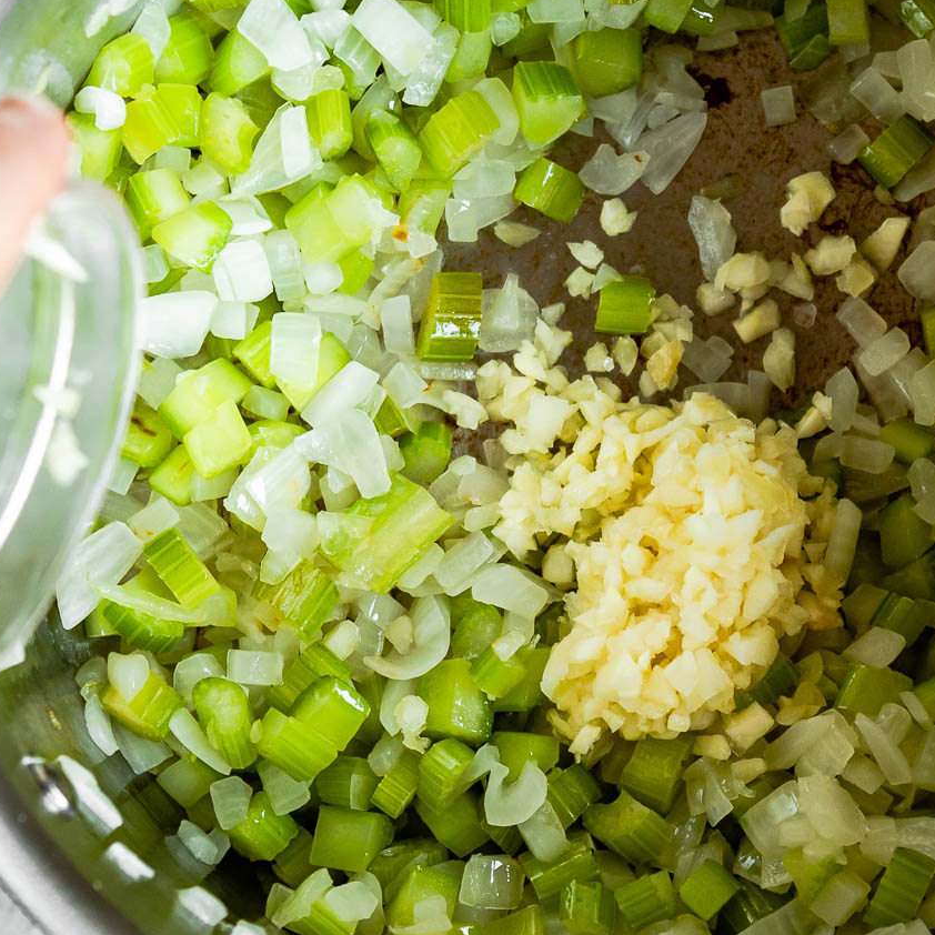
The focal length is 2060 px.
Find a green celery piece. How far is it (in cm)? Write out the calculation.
Position in the image: (384, 534)
Endpoints: (337, 566), (434, 501)
Size in the image = √((434 − 337)² + (566 − 501)²) = 117 px
True size ≈ 2.1 cm
Depth = focal length × true size ÷ size in the image = 2060 × 2.1 ÷ 117 = 37.0 cm
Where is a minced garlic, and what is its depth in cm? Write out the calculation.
Position in the image: (660, 550)
Endpoints: (560, 376), (733, 706)
Size in the image = √((733 − 560)² + (706 − 376)²) = 373 px
True size ≈ 6.6 cm
Depth = focal length × true size ÷ size in the image = 2060 × 6.6 ÷ 373 = 36.5 cm
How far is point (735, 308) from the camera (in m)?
0.39
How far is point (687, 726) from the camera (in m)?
0.36
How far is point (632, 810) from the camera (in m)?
0.36
